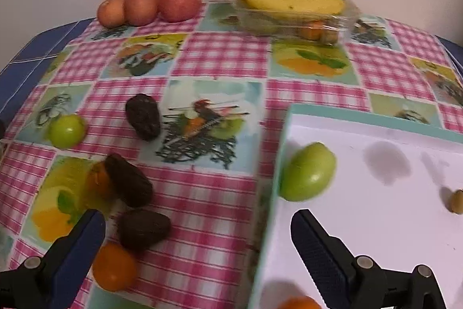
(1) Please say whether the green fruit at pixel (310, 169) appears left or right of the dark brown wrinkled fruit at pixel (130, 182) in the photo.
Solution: Right.
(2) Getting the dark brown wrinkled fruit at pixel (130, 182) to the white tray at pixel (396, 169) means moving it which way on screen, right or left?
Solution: Right.
